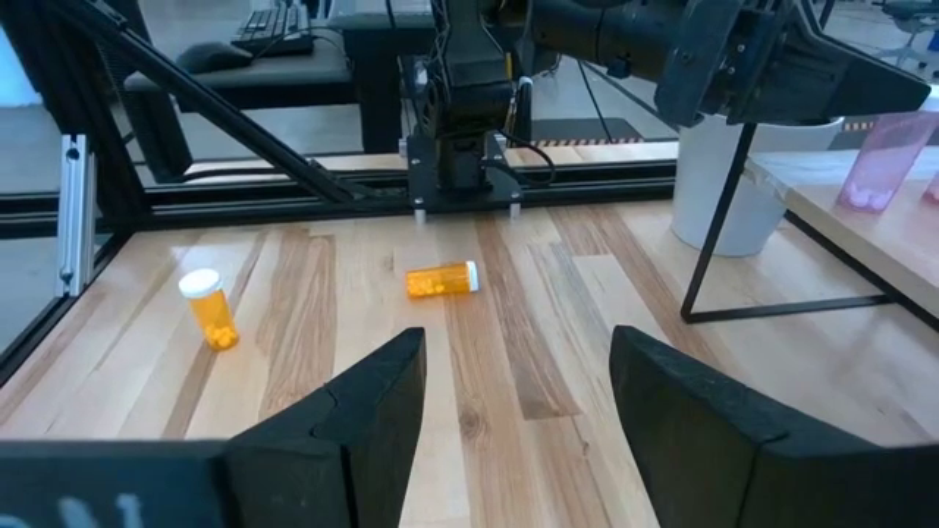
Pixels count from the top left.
Query: If a strip of tape covers one side edge of the picture far enough to hide the cap at (200, 283) but not the orange bottle at (455, 277), which edge is it on: left or right?
Result: left
Query: If each half of the frame held a separate inventory, which half's inventory, left or right, would contain the cap at (200, 283)?
Result: left
